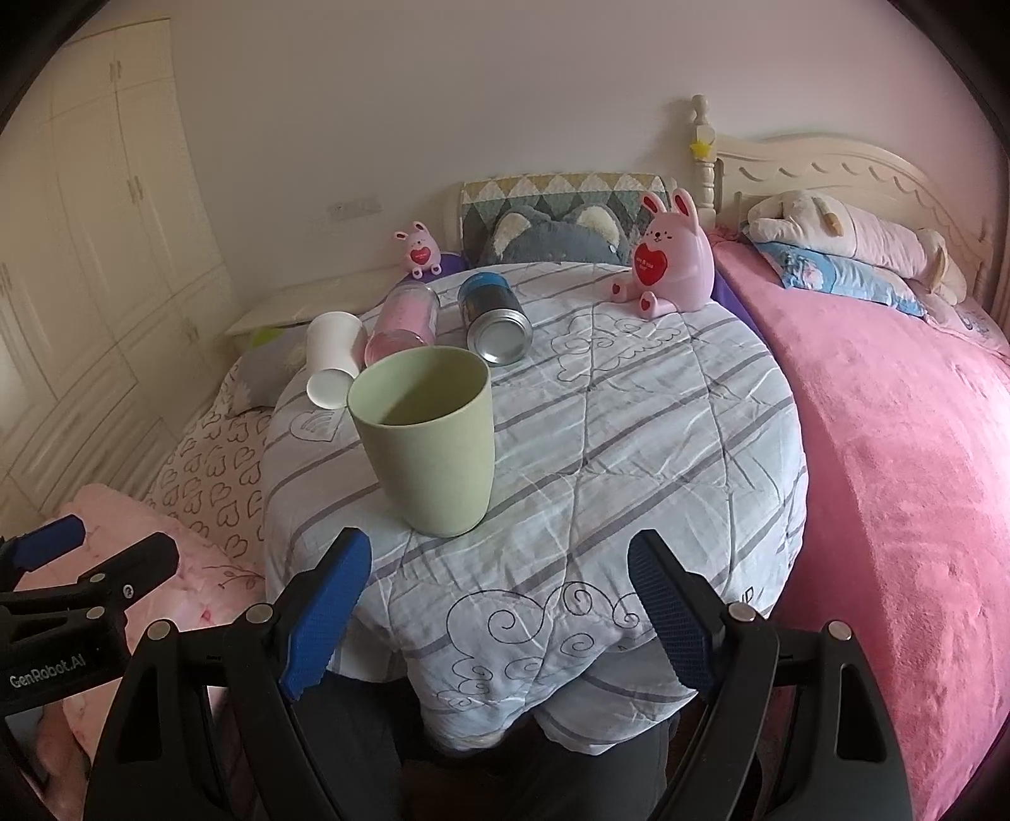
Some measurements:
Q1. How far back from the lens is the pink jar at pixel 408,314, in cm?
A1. 36.0

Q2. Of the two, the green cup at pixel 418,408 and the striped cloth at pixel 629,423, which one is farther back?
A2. striped cloth

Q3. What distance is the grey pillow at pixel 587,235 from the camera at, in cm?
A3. 94.0

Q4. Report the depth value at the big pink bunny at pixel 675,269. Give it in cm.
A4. 38.3

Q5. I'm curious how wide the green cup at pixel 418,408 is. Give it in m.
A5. 0.067

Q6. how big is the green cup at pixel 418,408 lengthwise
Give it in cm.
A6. 11.3

